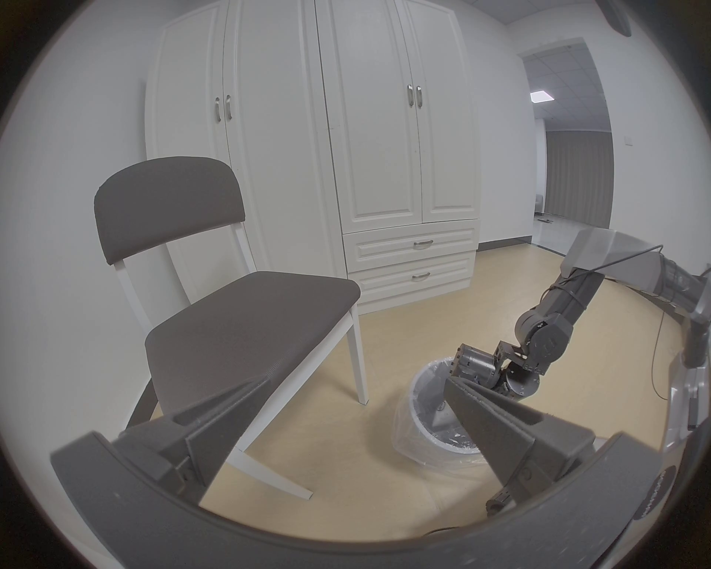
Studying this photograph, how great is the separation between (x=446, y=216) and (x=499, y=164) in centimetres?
132.6

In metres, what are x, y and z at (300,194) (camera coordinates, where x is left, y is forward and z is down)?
(0.217, 0.709, -0.365)

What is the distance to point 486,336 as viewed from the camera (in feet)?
2.48

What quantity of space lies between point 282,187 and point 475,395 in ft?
2.70

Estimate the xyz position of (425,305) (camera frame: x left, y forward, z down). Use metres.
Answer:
(-0.397, 1.043, 0.112)

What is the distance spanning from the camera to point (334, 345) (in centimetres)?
35.9

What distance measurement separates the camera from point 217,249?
0.70 metres

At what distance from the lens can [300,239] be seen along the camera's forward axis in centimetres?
78.6

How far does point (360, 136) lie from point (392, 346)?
890mm

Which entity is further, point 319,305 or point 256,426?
point 319,305

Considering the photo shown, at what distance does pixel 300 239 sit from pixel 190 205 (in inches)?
18.20

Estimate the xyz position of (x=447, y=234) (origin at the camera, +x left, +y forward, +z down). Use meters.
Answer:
(-0.489, 0.931, -0.271)

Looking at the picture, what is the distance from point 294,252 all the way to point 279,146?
1.441 ft

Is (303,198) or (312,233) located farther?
(312,233)

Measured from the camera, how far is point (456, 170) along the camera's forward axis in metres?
0.80

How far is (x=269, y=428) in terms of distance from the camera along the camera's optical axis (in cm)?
50.3

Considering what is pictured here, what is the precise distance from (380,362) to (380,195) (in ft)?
2.29

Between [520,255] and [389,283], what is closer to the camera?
[389,283]

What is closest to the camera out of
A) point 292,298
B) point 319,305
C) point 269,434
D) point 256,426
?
point 256,426

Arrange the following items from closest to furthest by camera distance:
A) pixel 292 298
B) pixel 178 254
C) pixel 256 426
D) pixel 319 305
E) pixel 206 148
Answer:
1. pixel 256 426
2. pixel 319 305
3. pixel 292 298
4. pixel 206 148
5. pixel 178 254

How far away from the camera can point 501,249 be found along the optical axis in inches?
68.94

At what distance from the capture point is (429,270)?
100.9 centimetres

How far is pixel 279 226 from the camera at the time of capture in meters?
0.74
